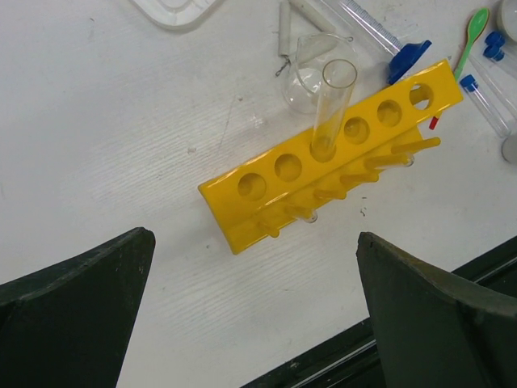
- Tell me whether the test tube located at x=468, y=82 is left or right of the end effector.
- Right, I think.
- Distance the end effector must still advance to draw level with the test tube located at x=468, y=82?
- I'd say 26.4 centimetres.
